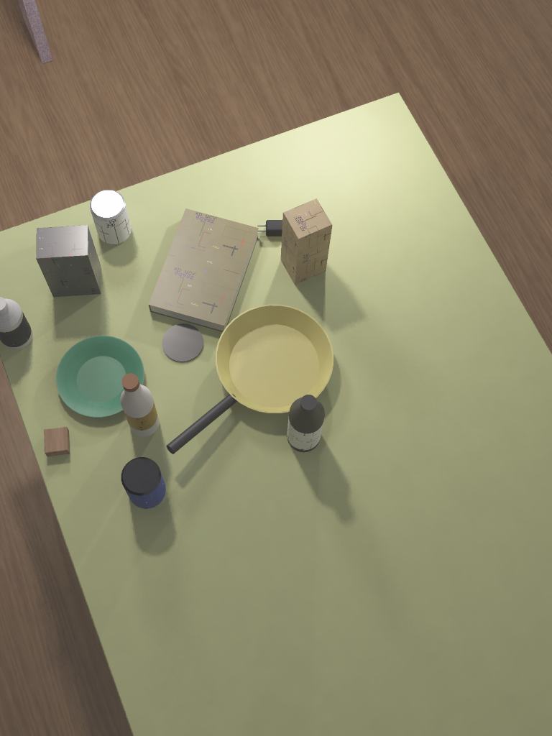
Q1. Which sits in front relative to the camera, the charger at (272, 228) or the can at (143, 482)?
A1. In this photo, of the charger at (272, 228) and the can at (143, 482), the one closer to the camera is the can.

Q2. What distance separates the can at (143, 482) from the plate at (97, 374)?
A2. The Euclidean distance from the can at (143, 482) to the plate at (97, 374) measures 0.30m.

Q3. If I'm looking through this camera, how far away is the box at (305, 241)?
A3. The image puts the box at (305, 241) at a depth of 1.86m.

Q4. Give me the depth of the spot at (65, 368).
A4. Along the camera's viewing axis, the spot at (65, 368) is 1.92m out.

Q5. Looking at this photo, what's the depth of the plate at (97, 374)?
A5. The camera's distance to the plate at (97, 374) comes out to 1.93m.

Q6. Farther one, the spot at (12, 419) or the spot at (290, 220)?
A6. Between the spot at (12, 419) and the spot at (290, 220), the more distant from the lens is the spot at (12, 419).

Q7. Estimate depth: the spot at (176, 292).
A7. The camera sees the spot at (176, 292) at a depth of 1.97m.

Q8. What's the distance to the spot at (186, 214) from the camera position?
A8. From the viewpoint of this photo, the spot at (186, 214) is 2.04m away.

